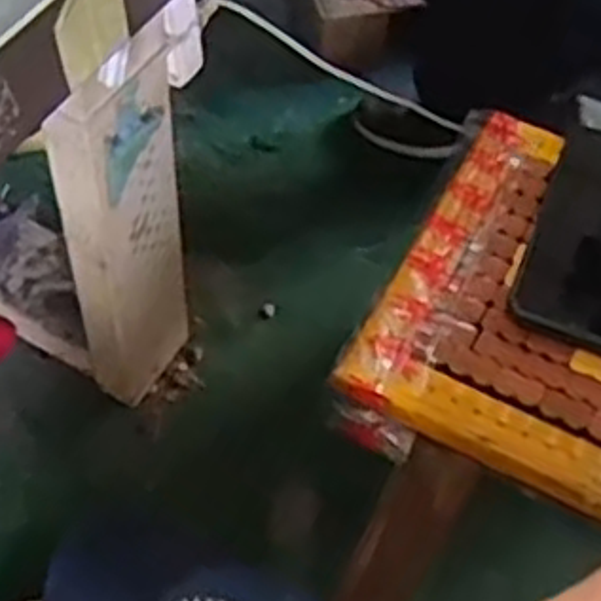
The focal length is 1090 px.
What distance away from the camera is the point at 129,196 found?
2.847 feet

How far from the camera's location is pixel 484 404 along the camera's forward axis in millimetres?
621

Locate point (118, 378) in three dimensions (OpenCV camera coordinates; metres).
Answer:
(-0.173, 0.072, 1.044)

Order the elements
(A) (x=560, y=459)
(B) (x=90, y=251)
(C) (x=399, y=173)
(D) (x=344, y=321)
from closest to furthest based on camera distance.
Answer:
(A) (x=560, y=459) → (B) (x=90, y=251) → (D) (x=344, y=321) → (C) (x=399, y=173)

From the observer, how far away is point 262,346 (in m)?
1.19

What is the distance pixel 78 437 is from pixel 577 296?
1.946ft

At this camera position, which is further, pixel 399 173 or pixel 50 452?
pixel 399 173

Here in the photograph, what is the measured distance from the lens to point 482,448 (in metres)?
0.62

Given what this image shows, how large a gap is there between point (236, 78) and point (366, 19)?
0.18 metres

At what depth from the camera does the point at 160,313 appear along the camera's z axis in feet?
3.35

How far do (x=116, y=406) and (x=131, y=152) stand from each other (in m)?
0.38

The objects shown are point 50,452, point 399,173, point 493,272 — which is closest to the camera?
point 493,272

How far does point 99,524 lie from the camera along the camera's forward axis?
1.10 meters

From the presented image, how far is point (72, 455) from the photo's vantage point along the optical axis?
1.11 m

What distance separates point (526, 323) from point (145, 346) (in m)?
0.47

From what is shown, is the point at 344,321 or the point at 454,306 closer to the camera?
the point at 454,306

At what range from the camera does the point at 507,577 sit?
998 mm

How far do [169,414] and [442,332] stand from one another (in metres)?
0.54

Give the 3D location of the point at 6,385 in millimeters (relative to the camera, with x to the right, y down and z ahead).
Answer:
(-296, 85, 1108)

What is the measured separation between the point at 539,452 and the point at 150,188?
0.42m

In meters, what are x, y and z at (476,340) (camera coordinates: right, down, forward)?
(0.102, 0.022, 0.640)

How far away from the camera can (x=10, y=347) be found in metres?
1.11

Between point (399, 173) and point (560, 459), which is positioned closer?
point (560, 459)
